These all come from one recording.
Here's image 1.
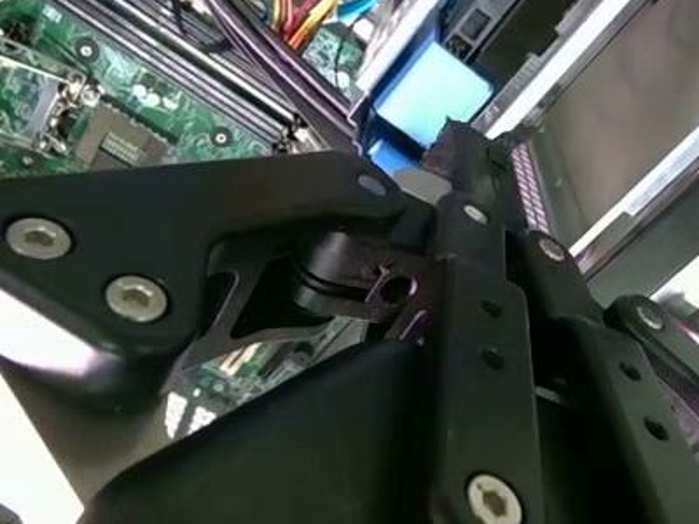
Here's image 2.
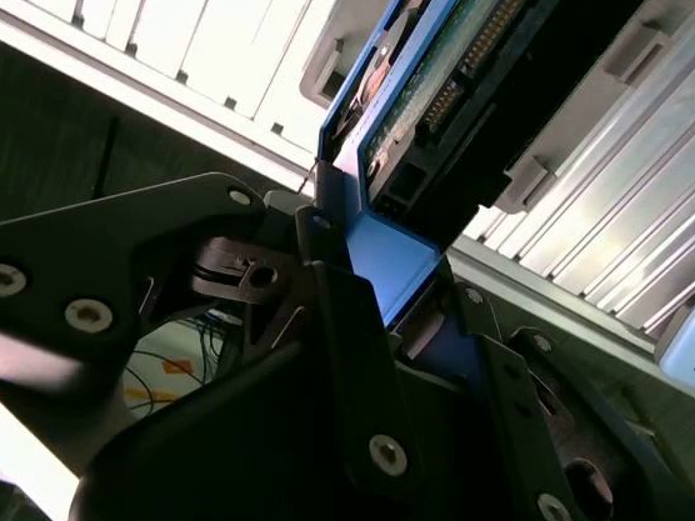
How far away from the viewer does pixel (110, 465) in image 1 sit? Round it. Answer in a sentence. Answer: Its depth is about 7 cm.
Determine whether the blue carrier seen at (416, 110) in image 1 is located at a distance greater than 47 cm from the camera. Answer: no
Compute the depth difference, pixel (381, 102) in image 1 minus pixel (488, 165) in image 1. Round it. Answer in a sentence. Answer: The gap is 5 cm.
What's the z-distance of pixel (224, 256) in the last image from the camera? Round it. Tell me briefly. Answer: Looks like 11 cm.
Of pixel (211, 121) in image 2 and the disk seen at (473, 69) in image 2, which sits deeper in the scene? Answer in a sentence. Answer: Pixel (211, 121) in image 2 is the more distant one.
